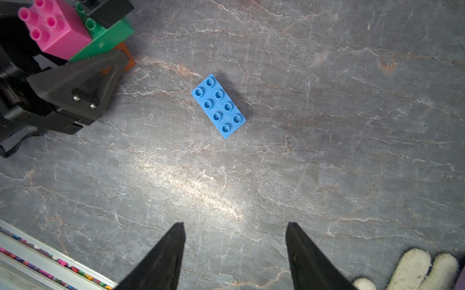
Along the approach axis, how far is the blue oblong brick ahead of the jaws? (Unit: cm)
11.8
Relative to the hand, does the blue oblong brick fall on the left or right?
left
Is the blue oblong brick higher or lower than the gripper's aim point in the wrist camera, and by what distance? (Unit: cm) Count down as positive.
-3.9
